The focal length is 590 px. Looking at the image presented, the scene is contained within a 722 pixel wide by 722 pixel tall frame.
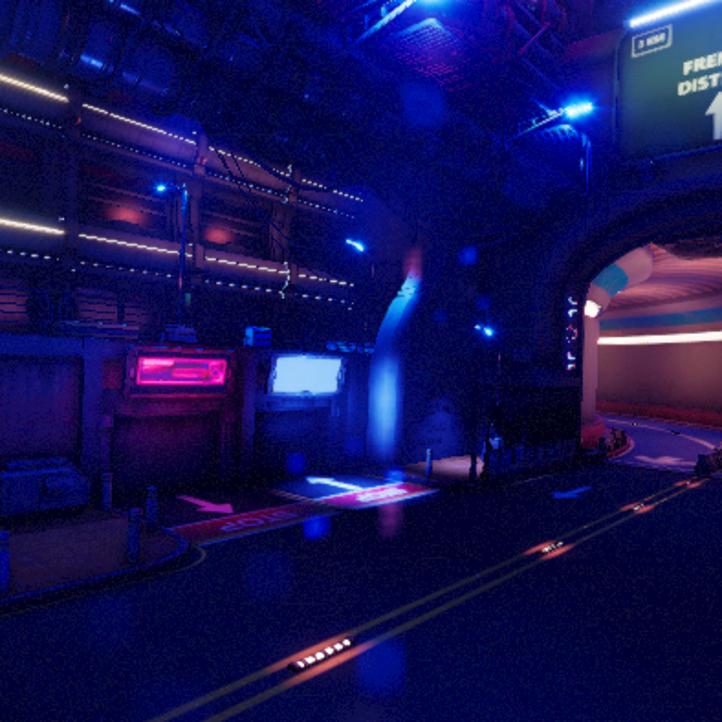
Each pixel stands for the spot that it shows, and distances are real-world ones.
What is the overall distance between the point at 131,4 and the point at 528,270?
19.5m

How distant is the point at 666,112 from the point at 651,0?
737 cm

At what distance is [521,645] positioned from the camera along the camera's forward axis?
9.07 metres

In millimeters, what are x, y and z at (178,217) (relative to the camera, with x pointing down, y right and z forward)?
(-6112, -7651, 25773)

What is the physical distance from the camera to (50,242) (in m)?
21.5

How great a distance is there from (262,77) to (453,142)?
707cm

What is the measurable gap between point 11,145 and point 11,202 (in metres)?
2.04

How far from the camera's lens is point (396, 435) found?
945 inches

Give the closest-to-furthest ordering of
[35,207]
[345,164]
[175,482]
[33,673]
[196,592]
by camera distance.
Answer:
[33,673] < [196,592] < [345,164] < [175,482] < [35,207]

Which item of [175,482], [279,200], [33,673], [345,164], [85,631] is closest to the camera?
[33,673]

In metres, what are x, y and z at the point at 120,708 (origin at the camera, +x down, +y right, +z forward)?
(4.33, -2.97, 7.46)

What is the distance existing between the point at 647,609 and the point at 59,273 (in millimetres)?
21688

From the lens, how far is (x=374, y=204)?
104ft

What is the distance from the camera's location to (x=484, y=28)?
70.1ft

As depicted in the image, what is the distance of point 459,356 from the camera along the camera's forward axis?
90.6 feet

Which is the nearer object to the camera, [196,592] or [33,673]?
[33,673]

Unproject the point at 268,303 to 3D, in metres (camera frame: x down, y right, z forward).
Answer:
(-2.81, -4.41, 29.18)

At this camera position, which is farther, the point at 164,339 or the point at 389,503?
the point at 164,339

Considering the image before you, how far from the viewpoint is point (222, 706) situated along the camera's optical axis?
295 inches

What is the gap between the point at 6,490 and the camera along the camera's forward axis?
14675 millimetres

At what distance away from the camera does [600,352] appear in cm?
6550

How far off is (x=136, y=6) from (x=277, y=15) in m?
3.03

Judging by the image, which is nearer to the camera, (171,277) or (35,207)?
(35,207)
